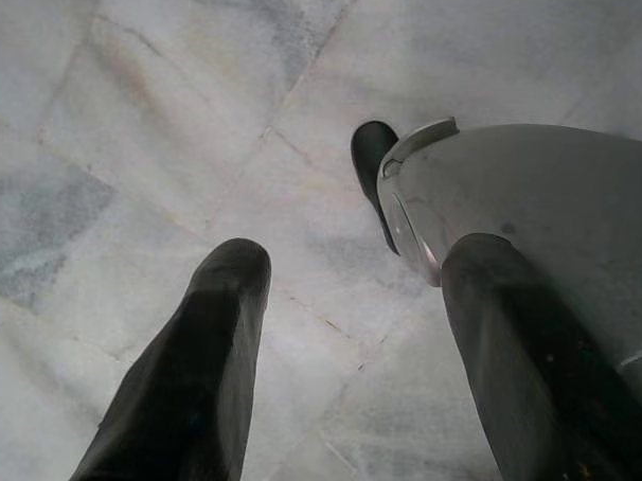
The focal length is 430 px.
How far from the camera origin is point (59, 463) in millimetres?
676

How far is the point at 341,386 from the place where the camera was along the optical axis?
61.4 centimetres

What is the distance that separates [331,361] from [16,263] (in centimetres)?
47.8

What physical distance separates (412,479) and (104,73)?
2.366 feet

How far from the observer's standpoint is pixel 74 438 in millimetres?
661

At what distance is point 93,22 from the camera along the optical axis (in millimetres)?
530

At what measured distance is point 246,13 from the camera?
51.5 cm

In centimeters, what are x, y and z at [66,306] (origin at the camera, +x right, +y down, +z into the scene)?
(-37.5, 9.8, 62.1)

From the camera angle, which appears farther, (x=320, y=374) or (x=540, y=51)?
(x=320, y=374)

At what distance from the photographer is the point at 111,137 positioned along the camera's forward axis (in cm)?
55.9

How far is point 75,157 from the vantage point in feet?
1.863

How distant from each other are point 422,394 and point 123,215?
492 millimetres

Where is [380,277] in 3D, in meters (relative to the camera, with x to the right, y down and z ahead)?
(0.083, 0.050, 0.580)

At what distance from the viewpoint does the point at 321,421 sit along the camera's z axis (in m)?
0.629

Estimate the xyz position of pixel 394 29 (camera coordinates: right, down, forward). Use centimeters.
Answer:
(8.9, -25.3, 50.5)

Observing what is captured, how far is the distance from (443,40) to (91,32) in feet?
1.435

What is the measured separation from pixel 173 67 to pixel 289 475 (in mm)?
615

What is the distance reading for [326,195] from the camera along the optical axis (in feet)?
1.820

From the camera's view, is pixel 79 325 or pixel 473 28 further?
pixel 79 325

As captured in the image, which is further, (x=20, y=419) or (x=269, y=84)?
(x=20, y=419)

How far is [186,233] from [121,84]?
0.209m
